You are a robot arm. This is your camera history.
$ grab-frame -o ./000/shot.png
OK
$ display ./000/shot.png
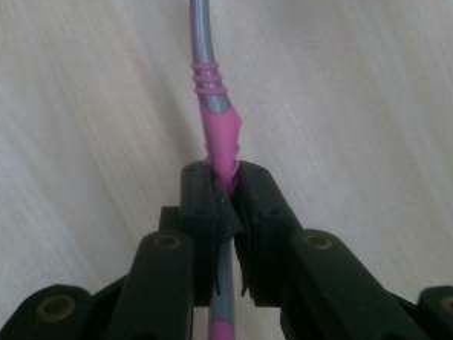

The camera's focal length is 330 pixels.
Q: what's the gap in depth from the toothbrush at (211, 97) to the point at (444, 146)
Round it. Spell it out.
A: three inches
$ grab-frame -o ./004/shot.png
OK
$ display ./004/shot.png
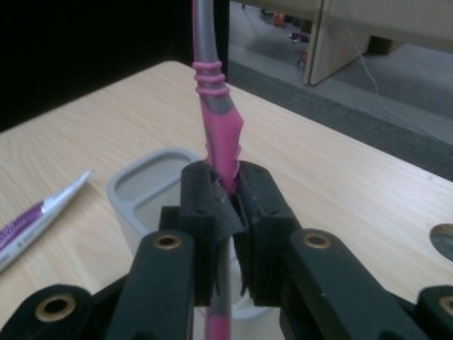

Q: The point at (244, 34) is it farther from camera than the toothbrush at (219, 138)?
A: yes
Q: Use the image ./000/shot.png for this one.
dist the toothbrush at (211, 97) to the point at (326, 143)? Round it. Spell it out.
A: three inches
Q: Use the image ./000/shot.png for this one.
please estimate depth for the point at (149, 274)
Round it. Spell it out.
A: two inches
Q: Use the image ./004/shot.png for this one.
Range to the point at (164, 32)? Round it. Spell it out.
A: thirty-nine inches
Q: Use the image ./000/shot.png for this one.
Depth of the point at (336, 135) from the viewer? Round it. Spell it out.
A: six inches
